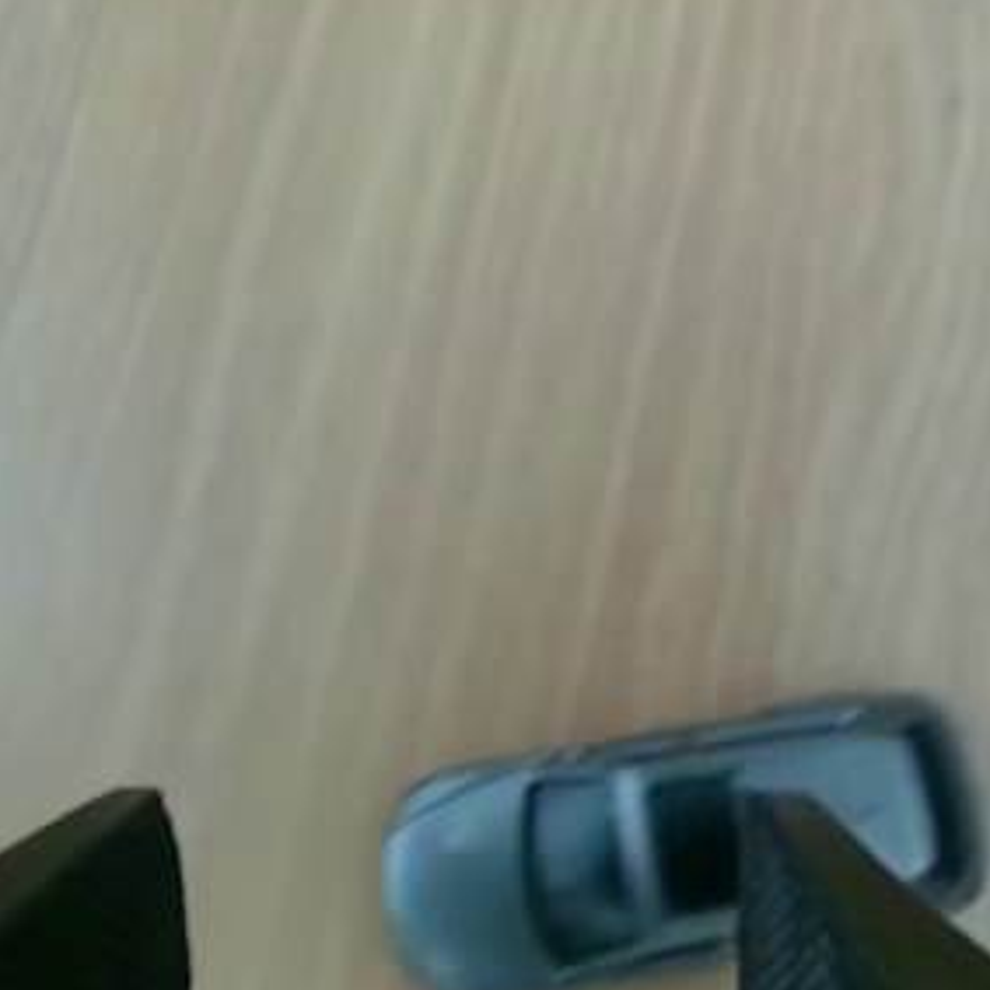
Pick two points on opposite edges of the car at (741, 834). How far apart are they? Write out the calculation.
Actual size ≈ 7.0 cm
Endpoints: (384, 906), (971, 789)
Size in the image = √((971 - 384)² + (906 - 789)²) = 599 px
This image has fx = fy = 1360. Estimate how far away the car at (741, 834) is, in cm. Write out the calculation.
Depth = focal length × actual size / size in the image = 1360 × 7.0 / 599 = 15.9 cm
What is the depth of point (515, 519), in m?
0.169
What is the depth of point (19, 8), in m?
0.181
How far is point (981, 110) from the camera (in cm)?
17.7
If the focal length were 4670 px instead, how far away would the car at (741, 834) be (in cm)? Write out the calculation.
Depth = focal length × actual size / size in the image = 4670 × 7.0 / 599 = 54.6 cm
